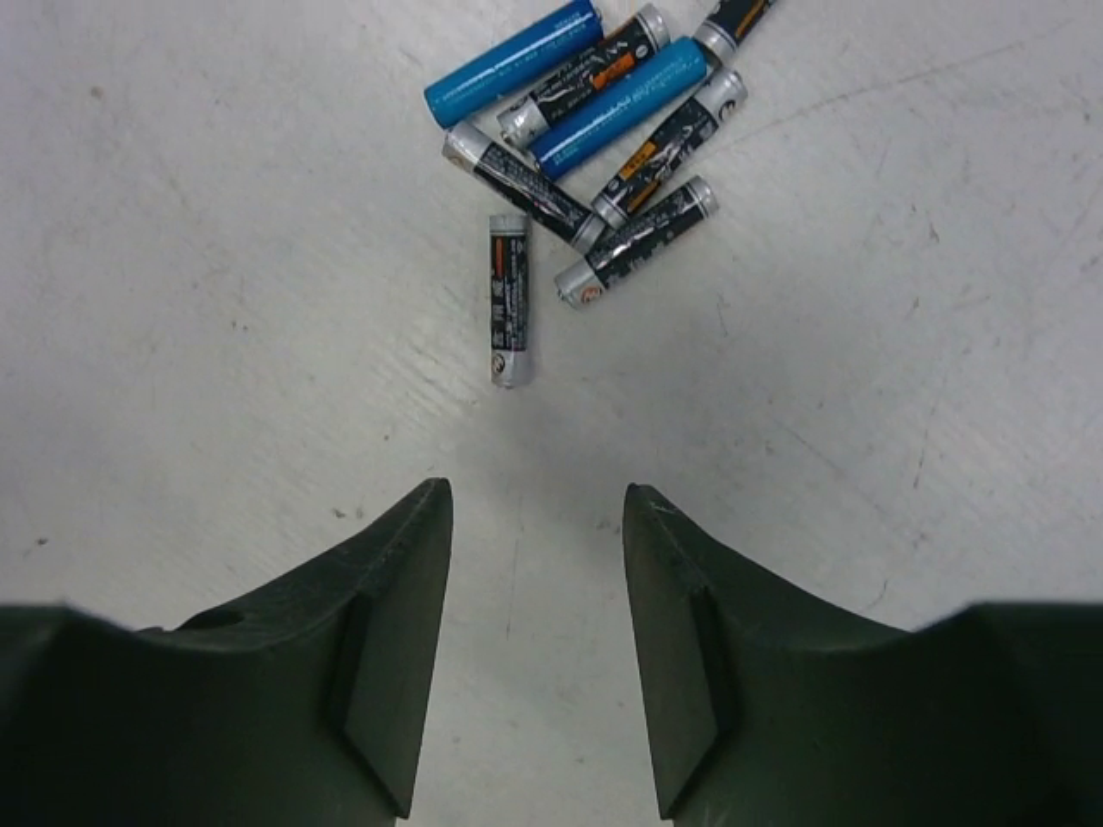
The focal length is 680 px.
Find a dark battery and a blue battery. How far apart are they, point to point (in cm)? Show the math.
Dark battery: pixel (469, 147), depth: about 15.7 cm
Blue battery: pixel (569, 30), depth: about 14.8 cm
Offset in the image plane: about 3.2 cm
Depth offset = 15.7 - 14.8 = 0.9 cm
Distance = sqrt(offset in the image plane^2 + depth offset^2) = sqrt(3.2^2 + 0.9^2) = 3.3 cm
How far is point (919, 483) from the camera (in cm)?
17.9
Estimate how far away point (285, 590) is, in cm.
8.5
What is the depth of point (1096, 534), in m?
0.179
